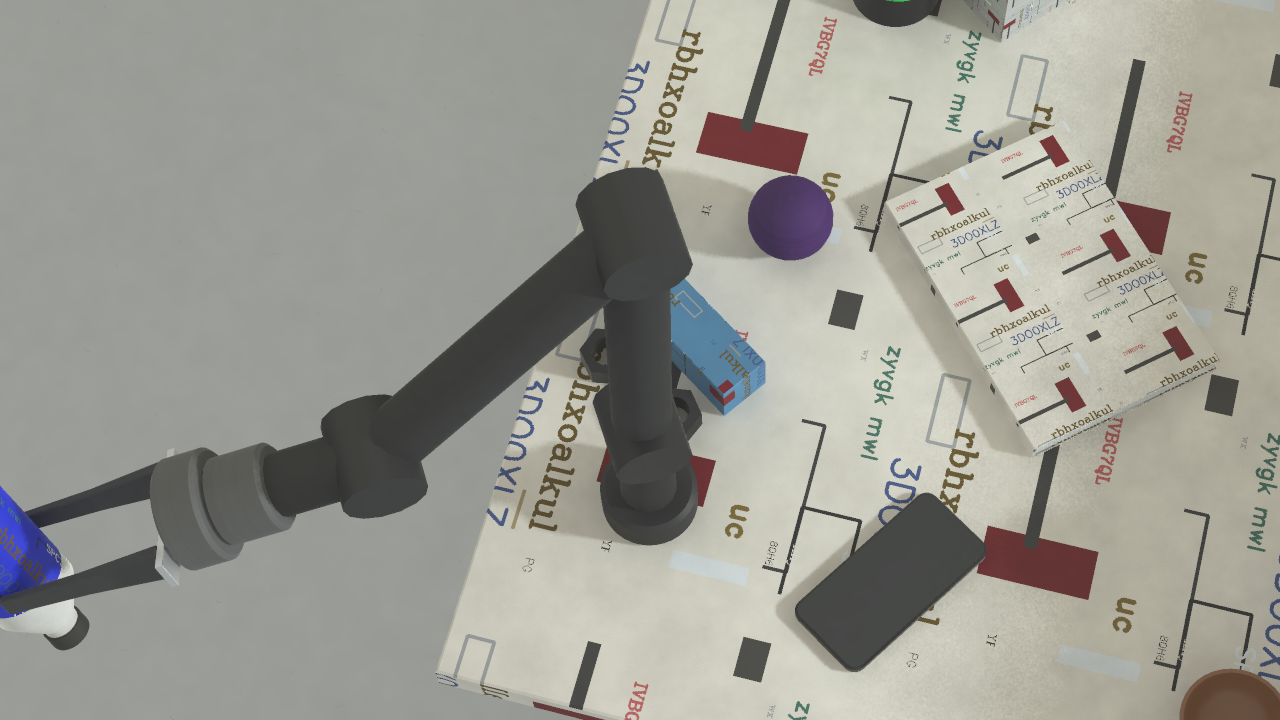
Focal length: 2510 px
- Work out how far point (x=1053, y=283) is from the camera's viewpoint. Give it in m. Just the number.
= 2.01
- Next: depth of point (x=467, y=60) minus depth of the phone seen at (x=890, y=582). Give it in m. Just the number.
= 0.97
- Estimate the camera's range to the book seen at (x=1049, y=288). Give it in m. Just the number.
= 2.01
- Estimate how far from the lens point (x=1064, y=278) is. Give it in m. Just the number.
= 2.01
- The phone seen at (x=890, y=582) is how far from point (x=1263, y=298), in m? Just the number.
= 0.39
